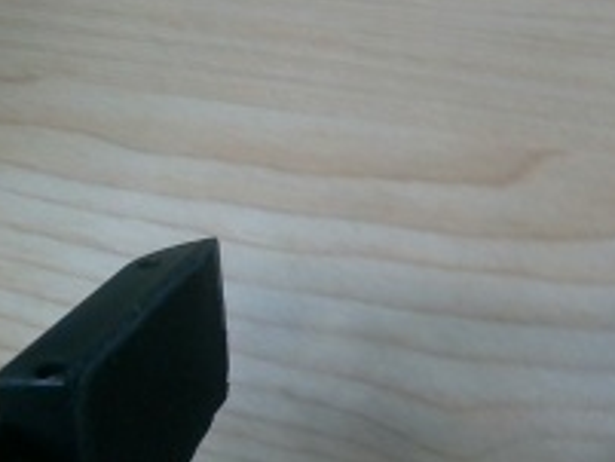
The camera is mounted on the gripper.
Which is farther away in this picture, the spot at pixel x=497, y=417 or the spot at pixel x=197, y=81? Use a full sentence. Of the spot at pixel x=497, y=417 and the spot at pixel x=197, y=81, the camera is farther from the spot at pixel x=197, y=81.
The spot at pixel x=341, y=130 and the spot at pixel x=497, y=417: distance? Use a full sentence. The real-world distance between the spot at pixel x=341, y=130 and the spot at pixel x=497, y=417 is approximately 7.9 cm.
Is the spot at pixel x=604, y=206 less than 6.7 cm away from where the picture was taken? No
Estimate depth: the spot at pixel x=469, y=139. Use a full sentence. The spot at pixel x=469, y=139 appears at a camera distance of 15.4 cm.
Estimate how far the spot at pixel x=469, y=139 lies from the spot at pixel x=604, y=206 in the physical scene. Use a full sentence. The spot at pixel x=604, y=206 and the spot at pixel x=469, y=139 sit about 3.5 cm from each other.
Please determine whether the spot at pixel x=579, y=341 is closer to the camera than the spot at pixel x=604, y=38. Yes
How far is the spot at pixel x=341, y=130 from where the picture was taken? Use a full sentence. The spot at pixel x=341, y=130 sits 16.2 cm from the camera.
